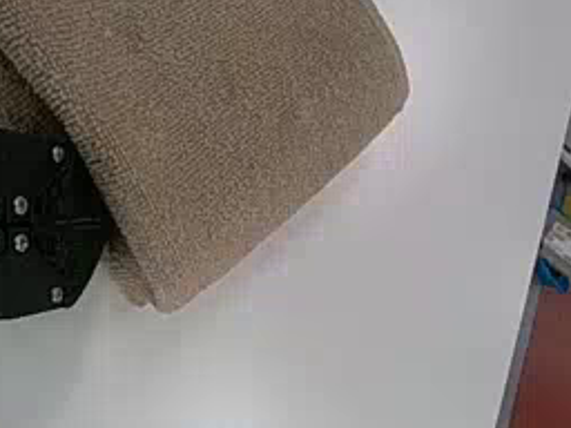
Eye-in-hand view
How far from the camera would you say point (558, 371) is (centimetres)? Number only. 208
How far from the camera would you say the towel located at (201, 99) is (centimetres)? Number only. 19
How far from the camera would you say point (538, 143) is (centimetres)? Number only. 41
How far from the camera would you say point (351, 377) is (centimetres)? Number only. 29
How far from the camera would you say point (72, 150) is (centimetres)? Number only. 17
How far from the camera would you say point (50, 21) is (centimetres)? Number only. 16
